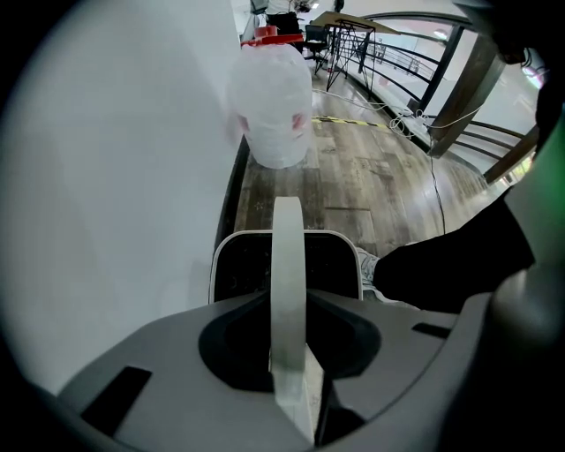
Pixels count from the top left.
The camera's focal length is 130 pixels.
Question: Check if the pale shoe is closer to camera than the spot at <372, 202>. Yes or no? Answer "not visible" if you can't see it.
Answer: yes

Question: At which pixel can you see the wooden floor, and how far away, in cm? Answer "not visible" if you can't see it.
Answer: <371, 177>, 55.9cm

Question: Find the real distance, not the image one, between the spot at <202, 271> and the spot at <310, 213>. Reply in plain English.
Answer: That's roughly 40.9cm.

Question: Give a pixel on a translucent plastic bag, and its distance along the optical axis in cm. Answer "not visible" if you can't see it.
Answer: <271, 101>, 29.8cm

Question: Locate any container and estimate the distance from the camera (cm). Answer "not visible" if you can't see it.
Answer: <238, 269>, 27.0cm

